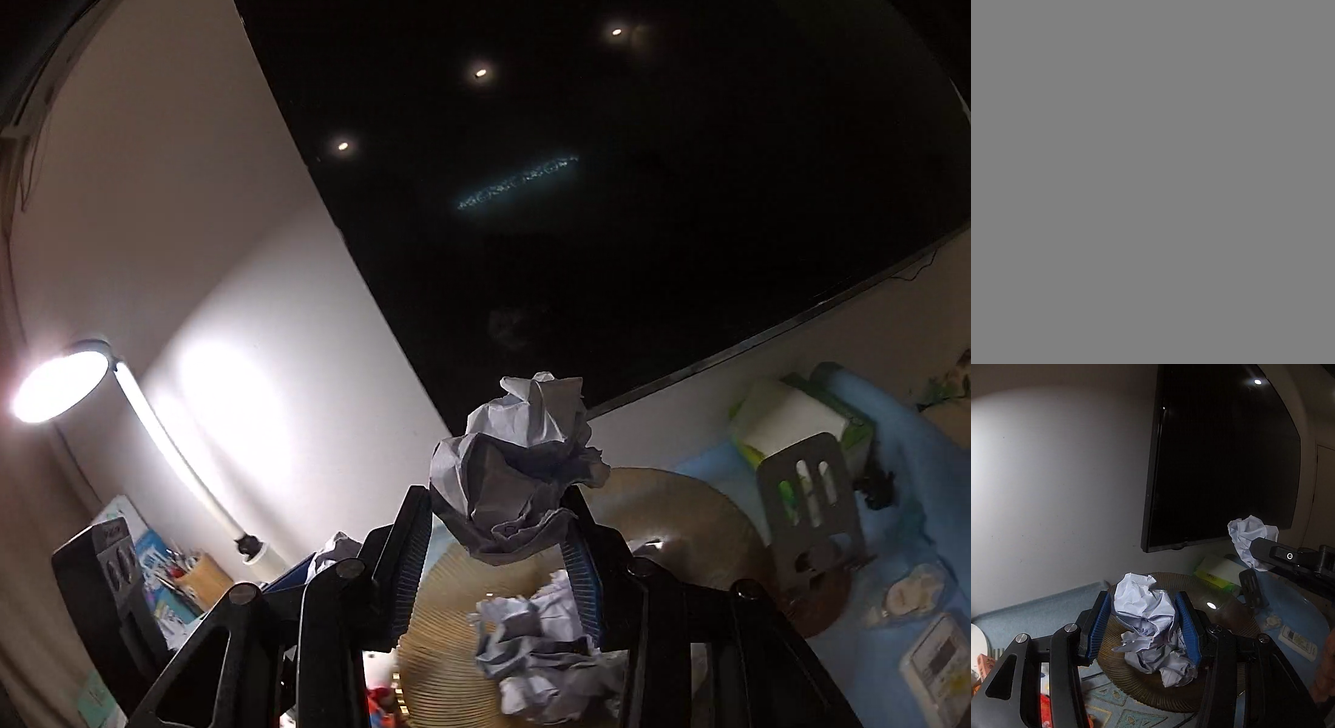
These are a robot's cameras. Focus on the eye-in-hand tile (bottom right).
whether the crumpled white paper ball at (1140,602) is farther from the viewer than the black TV screen at (1221,462)
Answer yes or no.
No.
Can you see whether the tissue box at (1218,571) or point (1021,622) is farther from the camera? Use a full sentence.
Comparing the tissue box at (1218,571) with point (1021,622), the object at greater depth is the tissue box at (1218,571).
Which one is closer up, the brown ribbed bowl at (1135,686) or point (1021,493)? Use a full sentence.
Of the brown ribbed bowl at (1135,686) and point (1021,493), the shallower in depth is the brown ribbed bowl at (1135,686).
what depth is point (1057,491) at
Roughly is fine. Use a full sentence.
The estimated depth of point (1057,491) from the camera is 22 cm.
How far back from the lens is point (1194,642)? Roughly is fine. Tell me briefly.
Point (1194,642) lies at roughly 7 cm from the camera.
How far does the camera sit from point (1154,621)? Roughly is fine. Tell me briefly.
The picture puts point (1154,621) at a depth of 10 cm.
Compare the depth of point (1027,592) and point (1274,457); which is closer to the camera? Use a full sentence.
Comparing point (1027,592) with point (1274,457), the nearer to the camera is point (1027,592).
Can you estimate how far the tissue box at (1218,571) is from the black TV screen at (1221,462)? Roughly is fine. Use a full sentence.
The black TV screen at (1221,462) and the tissue box at (1218,571) are 26 cm apart.
